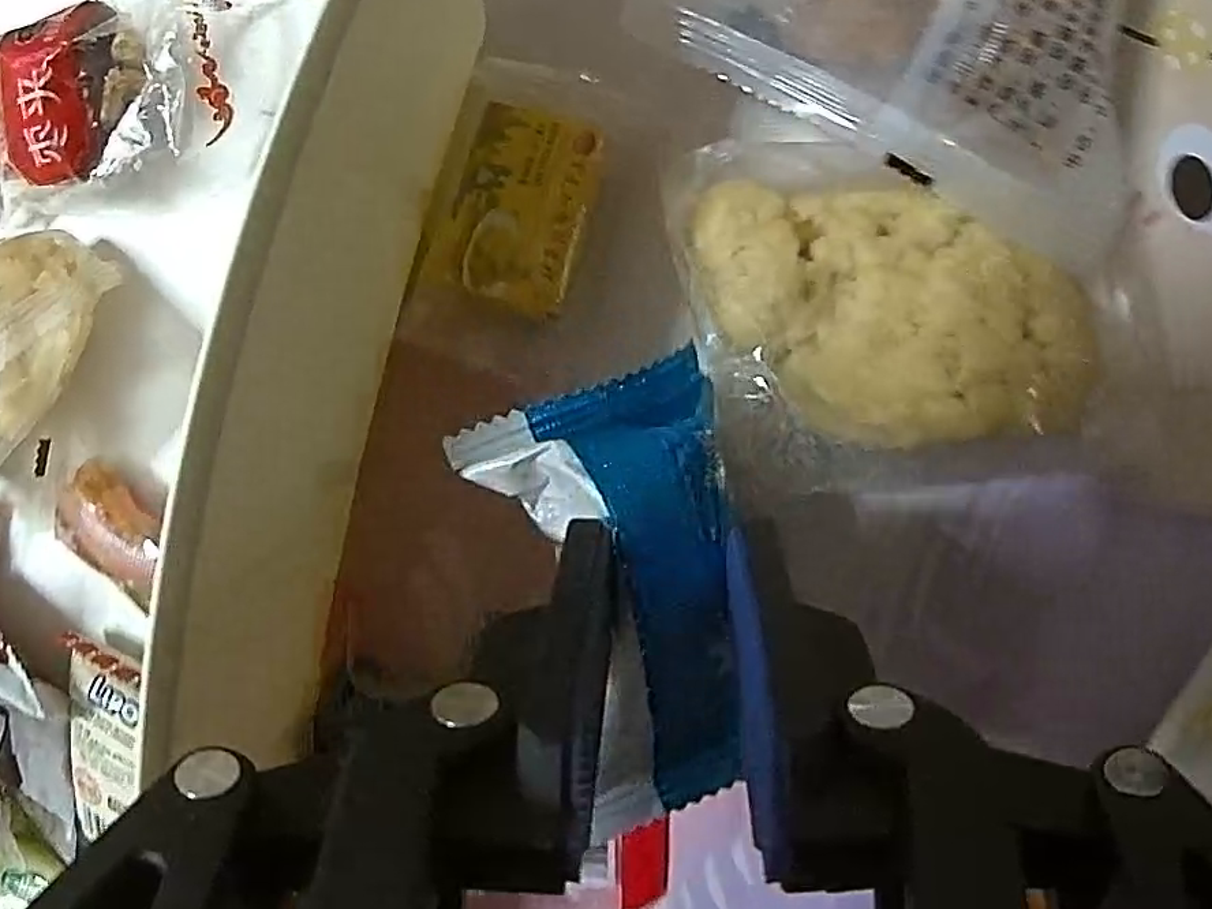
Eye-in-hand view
Question: Should someone behind the camera, looking the same way, grab the white bin near (335, 176) with their left or right hand if they want to reach across their body?
Answer: right

Question: Which side of the image, right or left, is nearer to the white bin near (335, 176)?
Answer: left

